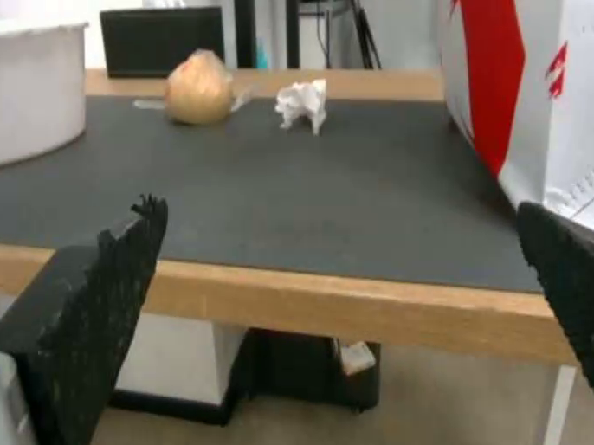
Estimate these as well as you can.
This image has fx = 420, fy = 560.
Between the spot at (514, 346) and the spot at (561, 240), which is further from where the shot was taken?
The spot at (514, 346).
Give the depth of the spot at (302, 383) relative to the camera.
49.2 in.
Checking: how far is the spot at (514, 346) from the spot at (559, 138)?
3.7 in.
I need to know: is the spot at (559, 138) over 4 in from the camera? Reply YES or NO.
YES.
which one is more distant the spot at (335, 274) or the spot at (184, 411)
The spot at (184, 411).
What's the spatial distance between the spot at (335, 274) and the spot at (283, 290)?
1.2 in.
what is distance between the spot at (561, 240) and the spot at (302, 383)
47.3 in.
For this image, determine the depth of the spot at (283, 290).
9.3 in.
